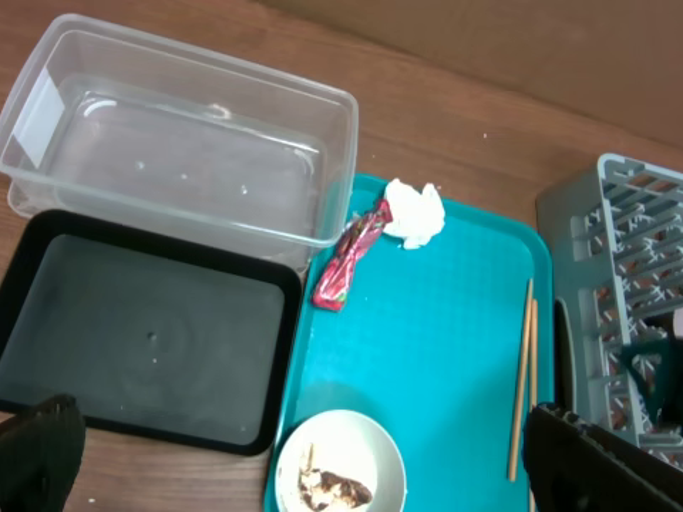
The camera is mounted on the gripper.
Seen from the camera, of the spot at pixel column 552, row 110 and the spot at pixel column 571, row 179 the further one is the spot at pixel column 552, row 110.
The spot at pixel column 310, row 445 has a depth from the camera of 43.6 cm.
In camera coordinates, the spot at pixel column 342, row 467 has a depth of 43.8 cm.
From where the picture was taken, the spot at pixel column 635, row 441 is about 45.8 cm away.
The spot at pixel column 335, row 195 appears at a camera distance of 47.9 cm.
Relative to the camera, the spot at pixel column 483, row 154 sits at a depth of 66.6 cm.
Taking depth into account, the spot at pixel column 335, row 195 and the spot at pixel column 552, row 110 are 45.8 cm apart.
